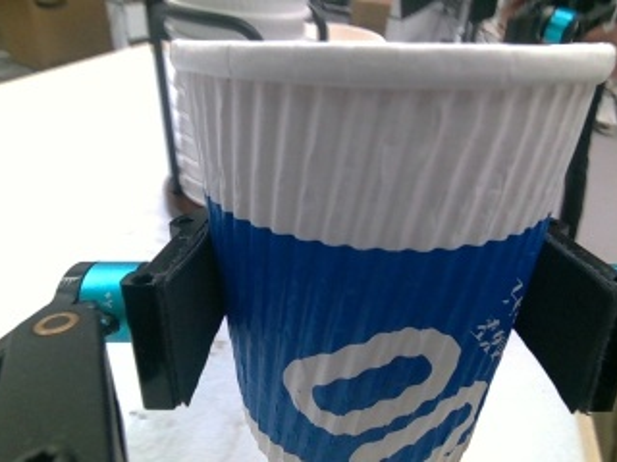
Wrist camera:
| point (x=284, y=37) depth | 21.7 cm |
| point (x=54, y=203) vs point (x=508, y=297) nearer | Point (x=508, y=297) |
| point (x=496, y=220) depth | 5.8 cm |
| dist point (x=172, y=145) to point (x=54, y=203) | 9.1 cm |
